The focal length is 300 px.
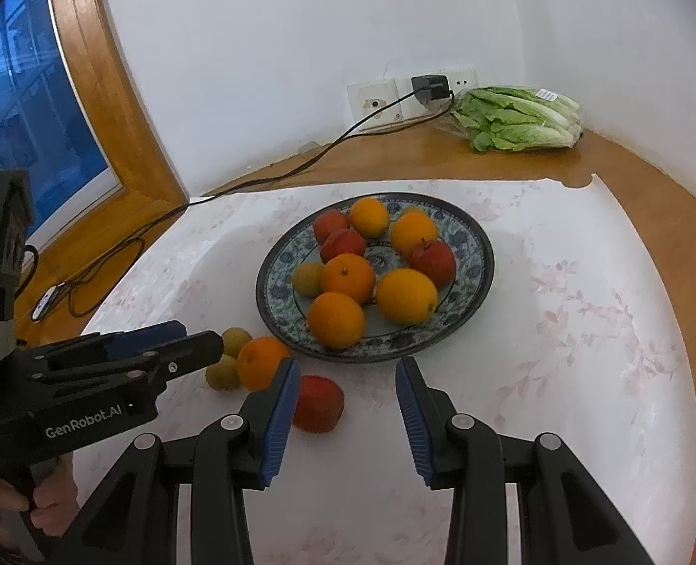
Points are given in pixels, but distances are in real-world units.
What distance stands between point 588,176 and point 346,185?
320 mm

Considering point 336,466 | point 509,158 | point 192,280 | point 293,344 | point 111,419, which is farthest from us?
point 509,158

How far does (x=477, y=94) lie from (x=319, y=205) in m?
0.301

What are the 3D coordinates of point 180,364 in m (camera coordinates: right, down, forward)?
(-0.085, 0.041, 0.131)

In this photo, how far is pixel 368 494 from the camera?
0.123 m

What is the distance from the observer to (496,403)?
0.138m

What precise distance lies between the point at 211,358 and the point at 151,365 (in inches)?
1.73

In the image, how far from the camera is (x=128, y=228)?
447 millimetres

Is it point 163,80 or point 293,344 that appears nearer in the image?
point 293,344

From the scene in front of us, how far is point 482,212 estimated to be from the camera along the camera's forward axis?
0.835 ft

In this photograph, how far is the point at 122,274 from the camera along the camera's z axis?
360 millimetres

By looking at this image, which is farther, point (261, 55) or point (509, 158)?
point (261, 55)

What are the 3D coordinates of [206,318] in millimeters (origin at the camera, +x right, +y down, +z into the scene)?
(-122, 31, 239)

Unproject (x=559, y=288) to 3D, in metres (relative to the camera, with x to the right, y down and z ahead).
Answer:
(0.148, 0.004, 0.173)

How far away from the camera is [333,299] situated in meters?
0.172

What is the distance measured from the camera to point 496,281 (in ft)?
0.639

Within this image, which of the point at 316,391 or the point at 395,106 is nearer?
the point at 316,391

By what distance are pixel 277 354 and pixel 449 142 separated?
391mm

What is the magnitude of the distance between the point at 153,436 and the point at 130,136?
513mm

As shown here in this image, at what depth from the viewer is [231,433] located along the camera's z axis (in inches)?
2.74

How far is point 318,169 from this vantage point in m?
0.419

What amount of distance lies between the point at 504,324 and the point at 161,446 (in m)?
0.185

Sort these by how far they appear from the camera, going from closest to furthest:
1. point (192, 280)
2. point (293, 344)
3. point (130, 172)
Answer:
point (293, 344)
point (192, 280)
point (130, 172)
